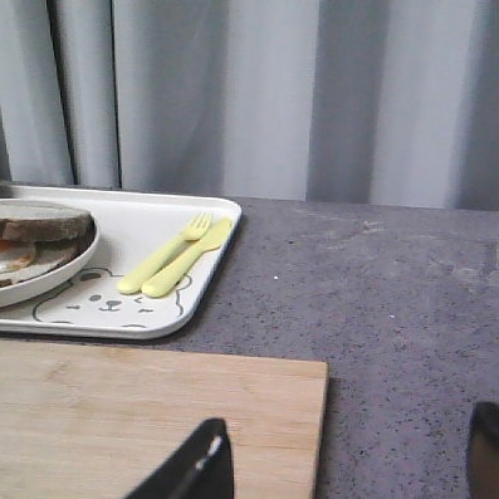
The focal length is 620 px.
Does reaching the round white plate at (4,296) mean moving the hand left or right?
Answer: Easy: left.
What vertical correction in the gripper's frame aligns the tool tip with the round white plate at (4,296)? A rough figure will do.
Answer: Shift 10 cm down.
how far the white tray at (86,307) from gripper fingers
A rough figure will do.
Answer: Around 44 cm, I'd say.
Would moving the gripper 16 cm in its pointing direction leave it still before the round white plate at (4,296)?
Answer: yes
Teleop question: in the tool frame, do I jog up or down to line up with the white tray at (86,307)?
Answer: It's down.
